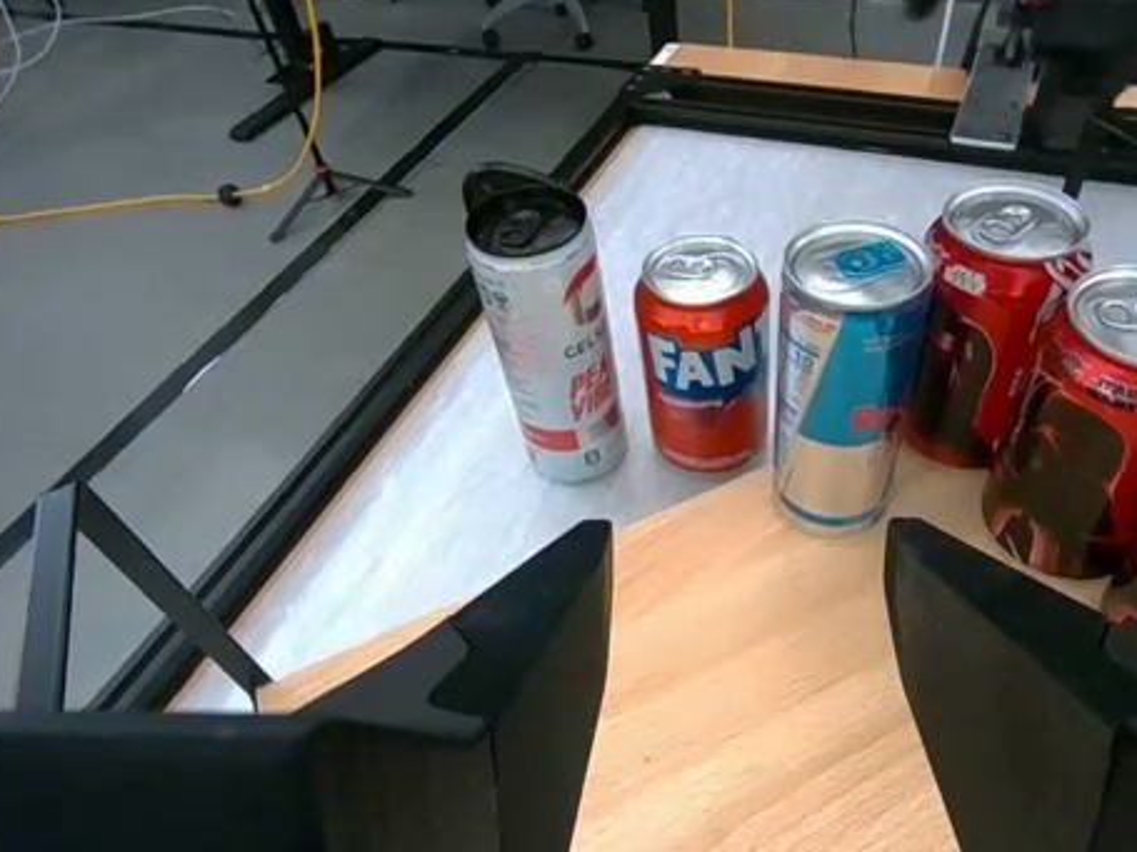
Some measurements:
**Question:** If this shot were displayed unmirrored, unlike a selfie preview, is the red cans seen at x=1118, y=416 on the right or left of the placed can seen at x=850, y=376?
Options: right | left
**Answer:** right

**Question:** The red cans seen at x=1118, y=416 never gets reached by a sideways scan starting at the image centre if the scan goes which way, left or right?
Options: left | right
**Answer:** left

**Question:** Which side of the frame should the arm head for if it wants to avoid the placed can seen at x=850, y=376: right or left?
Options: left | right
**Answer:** left

